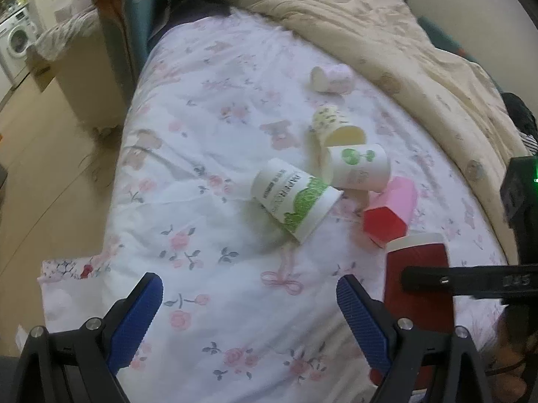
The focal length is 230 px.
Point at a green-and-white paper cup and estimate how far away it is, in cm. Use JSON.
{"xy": [298, 198], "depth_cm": 21.2}
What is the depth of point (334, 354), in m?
0.203
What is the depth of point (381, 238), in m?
0.260
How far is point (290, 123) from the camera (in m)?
0.332
